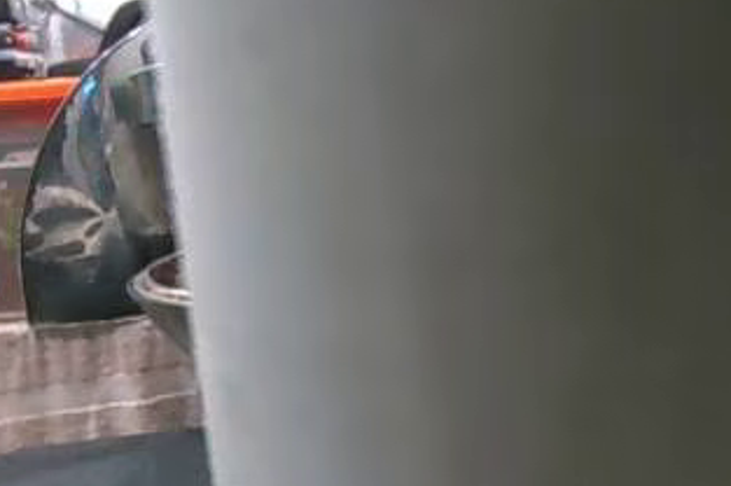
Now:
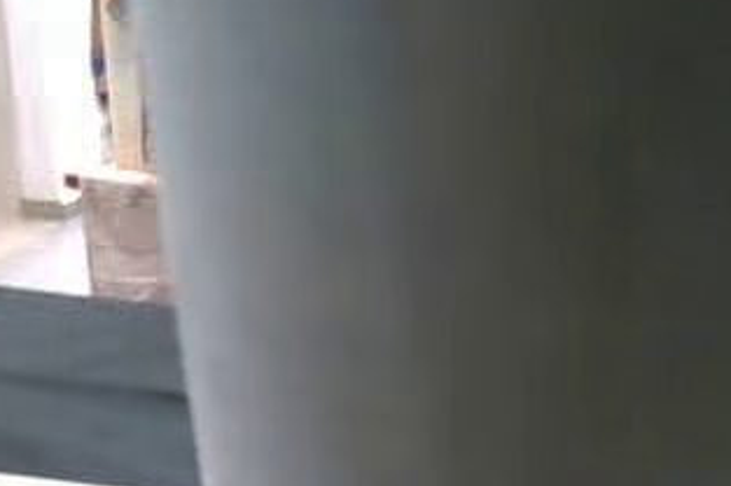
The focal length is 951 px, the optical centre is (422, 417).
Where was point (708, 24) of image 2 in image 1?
out of view
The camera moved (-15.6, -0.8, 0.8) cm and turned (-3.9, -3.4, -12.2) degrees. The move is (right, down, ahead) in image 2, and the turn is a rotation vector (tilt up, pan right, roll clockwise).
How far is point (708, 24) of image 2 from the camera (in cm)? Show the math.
In image 1: out of view, so can't triangulate
Depth ≈ 3.5 cm
